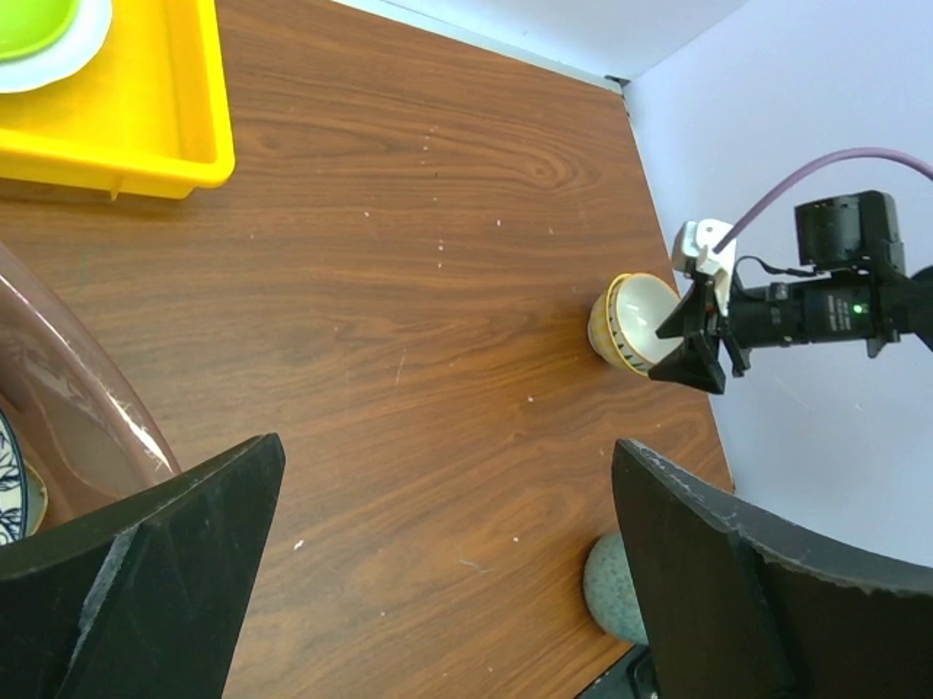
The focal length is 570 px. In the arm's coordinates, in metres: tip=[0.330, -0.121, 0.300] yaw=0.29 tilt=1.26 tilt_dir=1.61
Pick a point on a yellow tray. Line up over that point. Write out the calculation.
Yellow tray: pixel (137, 124)
Going straight down, the gripper lands at: (182, 506)
Error right in the picture ≈ -0.071 m
Error up in the picture ≈ 0.255 m
Picture right, in the arm's axes = (cos(yaw), sin(yaw)) = (cos(0.29), sin(0.29)) = (0.958, 0.286)
Picture up, in the arm's axes = (-sin(yaw), cos(yaw)) = (-0.286, 0.958)
Move = error right × picture right + error up × picture up = -0.071 × (0.958, 0.286) + 0.255 × (-0.286, 0.958) = (-0.141, 0.224) m
Goal = tip + move = (0.330, -0.121) + (-0.141, 0.224) = (0.189, 0.103) m
Distance to move = √((-0.141)² + 0.224²) = 0.265 m
Lined up before moving (within 0.02 m)? 0.265 ≥ 0.02, so no
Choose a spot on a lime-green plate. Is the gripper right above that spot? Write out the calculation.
Lime-green plate: pixel (37, 35)
Going straight down, the gripper lands at: (182, 506)
Error right in the picture ≈ -0.130 m
Error up in the picture ≈ 0.263 m
Picture right, in the arm's axes = (cos(yaw), sin(yaw)) = (cos(0.29), sin(0.29)) = (0.958, 0.286)
Picture up, in the arm's axes = (-sin(yaw), cos(yaw)) = (-0.286, 0.958)
Move = error right × picture right + error up × picture up = -0.130 × (0.958, 0.286) + 0.263 × (-0.286, 0.958) = (-0.200, 0.215) m
Goal = tip + move = (0.330, -0.121) + (-0.200, 0.215) = (0.130, 0.094) m
Distance to move = √((-0.200)² + 0.215²) = 0.294 m
Lined up (within 0.02 m)? 0.294 ≥ 0.02, so no
